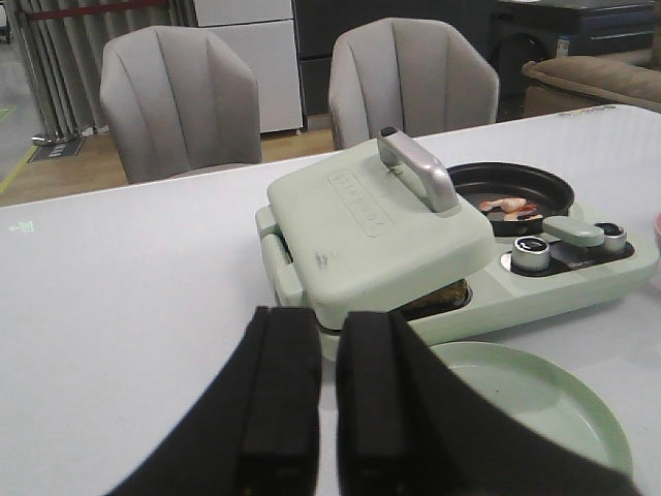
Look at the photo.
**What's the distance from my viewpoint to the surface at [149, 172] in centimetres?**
The camera is 163.8 centimetres from the surface at [149, 172].

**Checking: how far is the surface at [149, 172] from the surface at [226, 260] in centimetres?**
111.3 centimetres

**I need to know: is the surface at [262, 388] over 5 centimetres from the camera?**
yep

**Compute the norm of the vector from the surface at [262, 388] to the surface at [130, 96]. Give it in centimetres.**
My estimate is 165.2 centimetres.

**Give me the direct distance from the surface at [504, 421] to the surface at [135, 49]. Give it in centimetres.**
It comes to 174.4 centimetres.

